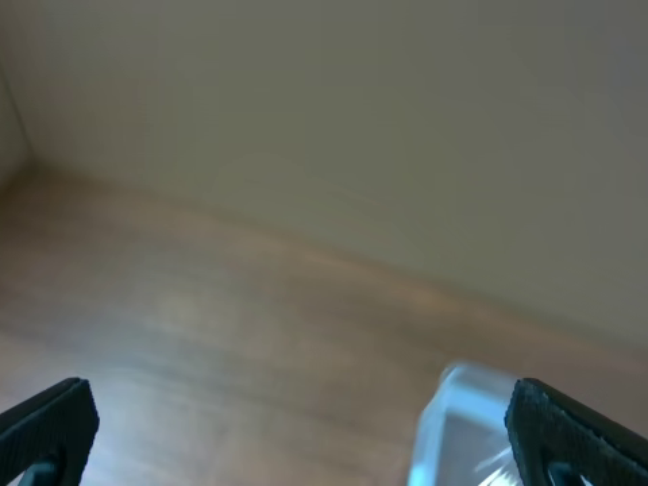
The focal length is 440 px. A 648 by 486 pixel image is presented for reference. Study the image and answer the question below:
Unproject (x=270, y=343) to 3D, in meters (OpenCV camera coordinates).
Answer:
(-0.068, 0.127, 0.552)

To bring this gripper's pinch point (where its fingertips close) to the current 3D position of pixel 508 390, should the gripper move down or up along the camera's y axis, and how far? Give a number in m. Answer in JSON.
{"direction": "down", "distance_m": 0.119}

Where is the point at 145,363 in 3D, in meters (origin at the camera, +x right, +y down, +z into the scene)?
(-0.212, 0.143, 0.508)

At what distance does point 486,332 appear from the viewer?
24.32 inches

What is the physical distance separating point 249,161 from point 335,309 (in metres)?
0.231

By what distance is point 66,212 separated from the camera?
0.637m

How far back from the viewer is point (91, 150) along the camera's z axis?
25.53 inches

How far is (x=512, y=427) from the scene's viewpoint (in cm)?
9.6

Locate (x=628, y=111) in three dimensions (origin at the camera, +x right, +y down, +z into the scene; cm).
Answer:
(27.2, -11.8, 40.1)

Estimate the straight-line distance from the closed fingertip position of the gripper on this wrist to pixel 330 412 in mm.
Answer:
444

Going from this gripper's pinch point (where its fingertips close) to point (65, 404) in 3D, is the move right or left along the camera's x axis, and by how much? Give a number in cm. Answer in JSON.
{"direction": "left", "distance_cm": 4.5}

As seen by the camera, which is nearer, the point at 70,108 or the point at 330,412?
the point at 330,412

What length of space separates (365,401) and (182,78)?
0.440 meters

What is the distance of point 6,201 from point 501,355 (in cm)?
74.7

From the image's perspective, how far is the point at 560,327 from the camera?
0.640 m

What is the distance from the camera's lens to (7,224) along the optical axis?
60.5cm

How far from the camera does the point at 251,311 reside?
1.900 ft

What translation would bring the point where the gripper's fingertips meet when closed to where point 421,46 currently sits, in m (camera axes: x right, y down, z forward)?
(0.095, -0.216, 0.314)

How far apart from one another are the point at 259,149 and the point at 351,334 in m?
0.268

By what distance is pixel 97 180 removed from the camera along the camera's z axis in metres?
0.690

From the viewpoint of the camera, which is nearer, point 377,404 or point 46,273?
point 377,404

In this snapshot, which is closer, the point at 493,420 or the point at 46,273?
the point at 493,420

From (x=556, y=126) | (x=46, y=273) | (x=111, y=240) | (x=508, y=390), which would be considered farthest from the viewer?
(x=111, y=240)

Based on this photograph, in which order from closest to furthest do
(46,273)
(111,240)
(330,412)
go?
(330,412), (46,273), (111,240)

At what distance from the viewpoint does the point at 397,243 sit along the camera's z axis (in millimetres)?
611

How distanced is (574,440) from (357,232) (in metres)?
0.545

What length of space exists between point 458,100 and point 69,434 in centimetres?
43.7
